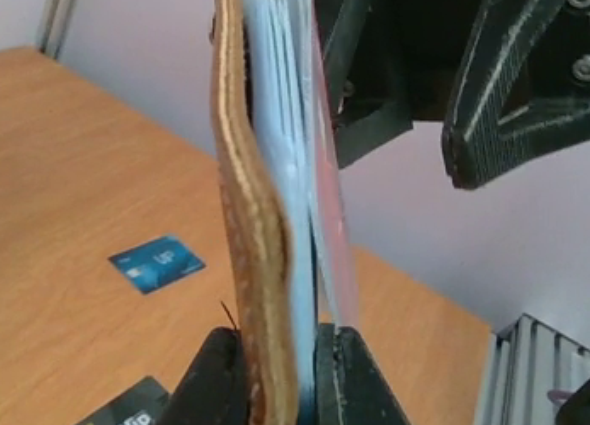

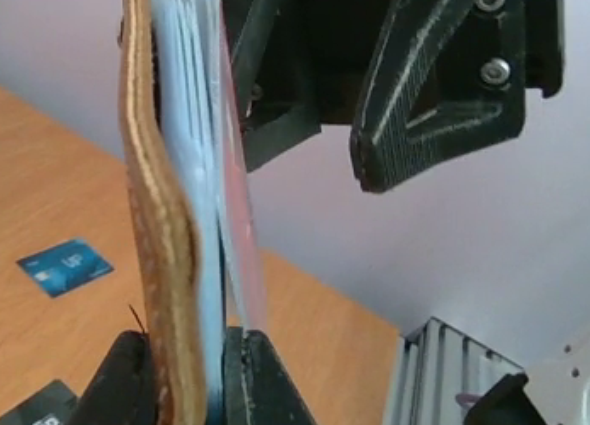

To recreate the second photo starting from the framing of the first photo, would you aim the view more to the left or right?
Right
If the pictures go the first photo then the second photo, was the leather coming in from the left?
No
